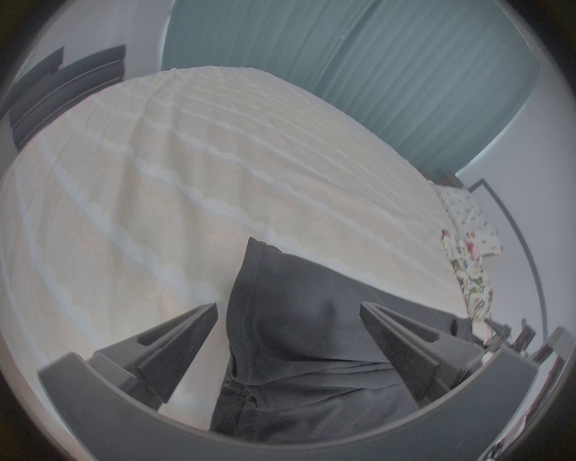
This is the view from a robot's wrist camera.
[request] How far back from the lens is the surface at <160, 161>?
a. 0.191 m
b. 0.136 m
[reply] b
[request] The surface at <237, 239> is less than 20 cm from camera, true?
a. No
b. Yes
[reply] b
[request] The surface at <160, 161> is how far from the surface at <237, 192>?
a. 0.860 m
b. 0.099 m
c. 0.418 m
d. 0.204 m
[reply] b
